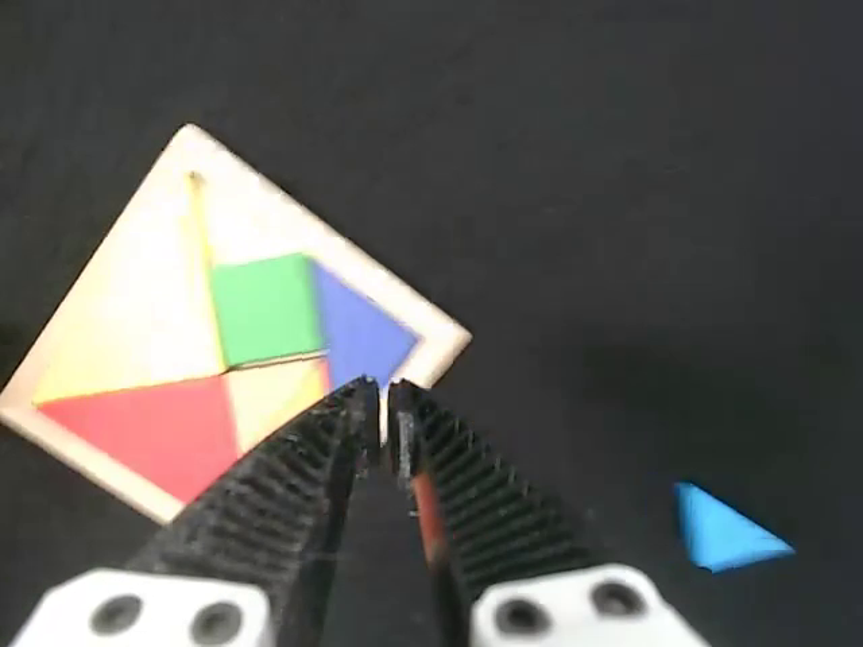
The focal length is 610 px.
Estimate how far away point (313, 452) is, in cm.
10.6
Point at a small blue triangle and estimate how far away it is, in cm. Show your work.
Pixel: (723, 539)
Endpoints: (703, 567), (738, 512)
Apparent span = sqrt((738 - 703)^2 + (567 - 512)^2) = 65 px
Real span: about 2.7 cm
Distance = focal length * real span / apparent span = 610 * 2.7 / 65 = 25.3 cm
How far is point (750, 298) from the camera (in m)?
0.235
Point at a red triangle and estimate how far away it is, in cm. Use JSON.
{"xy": [169, 432], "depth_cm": 22.7}
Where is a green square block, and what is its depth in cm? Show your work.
Pixel: (262, 297)
Endpoints: (258, 261), (274, 358)
Apparent span = sqrt((274 - 258)^2 + (358 - 261)^2) = 98 px
Real span: about 3.6 cm
Distance = focal length * real span / apparent span = 610 * 3.6 / 98 = 22.4 cm
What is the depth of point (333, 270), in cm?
22.4
